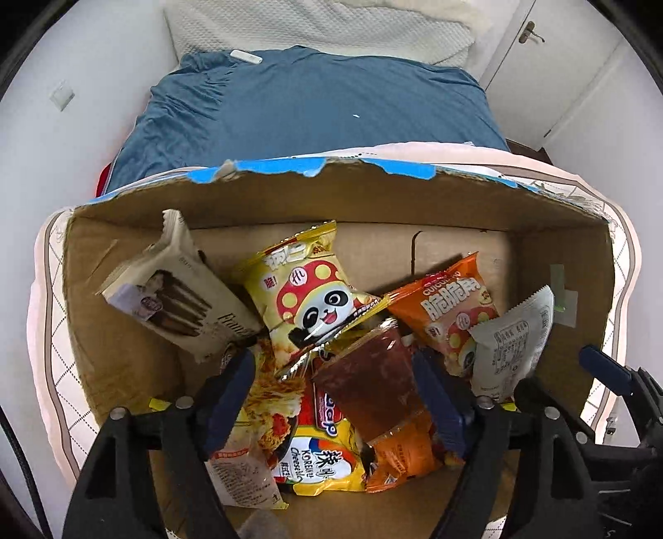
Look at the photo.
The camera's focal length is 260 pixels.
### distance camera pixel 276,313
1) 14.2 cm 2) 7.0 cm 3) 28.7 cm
1

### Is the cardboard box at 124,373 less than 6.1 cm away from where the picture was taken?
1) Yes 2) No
2

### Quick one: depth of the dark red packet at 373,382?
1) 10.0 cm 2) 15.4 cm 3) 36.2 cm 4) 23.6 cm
2

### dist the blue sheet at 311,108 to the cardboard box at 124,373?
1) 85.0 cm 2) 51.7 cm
1

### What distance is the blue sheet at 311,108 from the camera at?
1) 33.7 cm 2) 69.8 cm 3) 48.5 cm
2

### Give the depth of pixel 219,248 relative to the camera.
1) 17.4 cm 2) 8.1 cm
1

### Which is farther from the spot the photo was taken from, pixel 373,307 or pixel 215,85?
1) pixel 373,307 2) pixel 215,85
2

